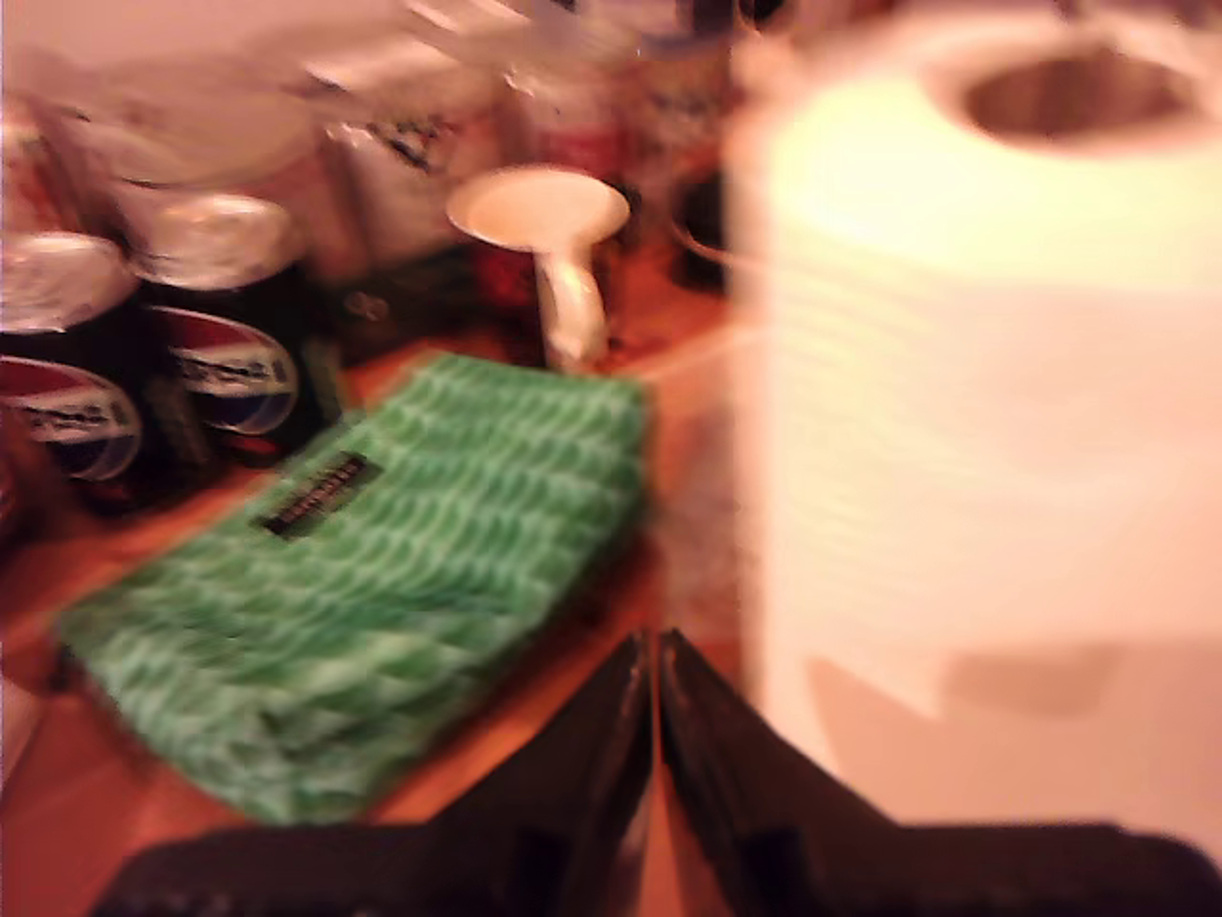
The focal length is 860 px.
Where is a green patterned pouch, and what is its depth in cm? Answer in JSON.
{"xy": [373, 554], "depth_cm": 35.2}
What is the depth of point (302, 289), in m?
0.372
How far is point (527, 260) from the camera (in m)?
0.423
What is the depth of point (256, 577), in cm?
34.5
